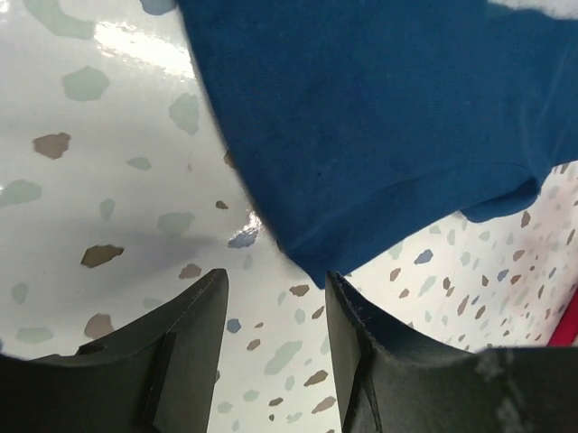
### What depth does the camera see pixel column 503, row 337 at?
approximately 39.1 centimetres

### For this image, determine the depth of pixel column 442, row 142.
approximately 19.4 centimetres

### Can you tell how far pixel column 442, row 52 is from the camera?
approximately 18.7 centimetres

